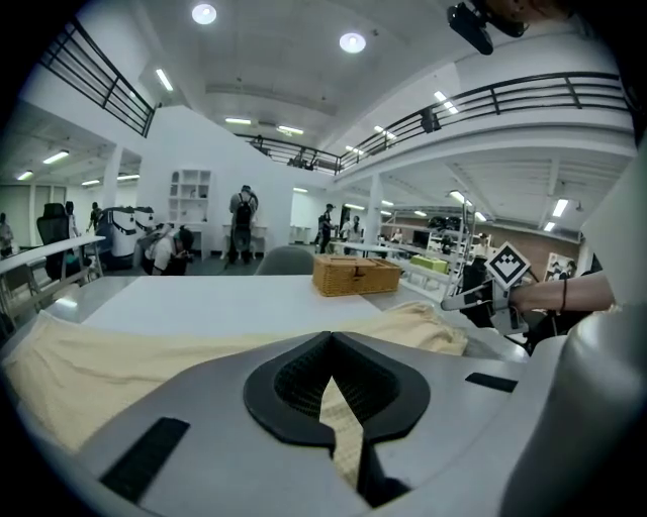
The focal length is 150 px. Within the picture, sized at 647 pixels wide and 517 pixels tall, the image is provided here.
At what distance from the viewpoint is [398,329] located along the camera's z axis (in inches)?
11.24

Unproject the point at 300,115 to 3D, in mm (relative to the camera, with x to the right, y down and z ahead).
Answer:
(-1239, -6325, 5309)

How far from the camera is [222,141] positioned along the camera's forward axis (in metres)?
2.551

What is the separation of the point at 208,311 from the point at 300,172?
5.704 meters

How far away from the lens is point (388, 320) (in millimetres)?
307

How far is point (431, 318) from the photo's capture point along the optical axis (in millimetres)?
320

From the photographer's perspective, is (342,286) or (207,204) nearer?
(342,286)

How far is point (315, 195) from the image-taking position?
6140mm

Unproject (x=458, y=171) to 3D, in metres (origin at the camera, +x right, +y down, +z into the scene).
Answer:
(2.630, -1.749, 2.296)

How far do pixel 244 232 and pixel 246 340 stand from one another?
9.837 feet

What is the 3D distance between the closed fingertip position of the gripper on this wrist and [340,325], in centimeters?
22.8

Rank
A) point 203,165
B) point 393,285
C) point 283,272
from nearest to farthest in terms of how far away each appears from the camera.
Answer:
point 393,285 < point 283,272 < point 203,165

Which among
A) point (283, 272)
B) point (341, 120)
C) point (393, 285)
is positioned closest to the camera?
point (393, 285)

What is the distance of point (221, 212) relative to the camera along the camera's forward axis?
9.685 feet

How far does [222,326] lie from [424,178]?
14.095 feet

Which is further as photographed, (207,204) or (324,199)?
(324,199)

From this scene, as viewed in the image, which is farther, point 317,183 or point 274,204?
point 317,183

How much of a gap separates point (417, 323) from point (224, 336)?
0.387 meters

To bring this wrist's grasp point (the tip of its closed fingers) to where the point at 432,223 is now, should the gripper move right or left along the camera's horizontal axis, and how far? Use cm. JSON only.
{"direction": "right", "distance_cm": 175.8}

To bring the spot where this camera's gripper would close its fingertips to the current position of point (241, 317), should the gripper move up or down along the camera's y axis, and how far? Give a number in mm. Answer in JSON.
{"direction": "down", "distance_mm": 76}

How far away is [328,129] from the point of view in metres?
6.138

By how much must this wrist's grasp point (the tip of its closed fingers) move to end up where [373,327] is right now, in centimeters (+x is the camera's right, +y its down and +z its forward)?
(8.4, 9.2, 18.1)

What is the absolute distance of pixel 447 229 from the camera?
6.519 ft

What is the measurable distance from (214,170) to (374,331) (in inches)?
160.96

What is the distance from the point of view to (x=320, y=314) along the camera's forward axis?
35.1 cm

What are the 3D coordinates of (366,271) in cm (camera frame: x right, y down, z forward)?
(11.6, 4.3, 46.0)

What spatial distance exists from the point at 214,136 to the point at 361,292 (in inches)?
171.31
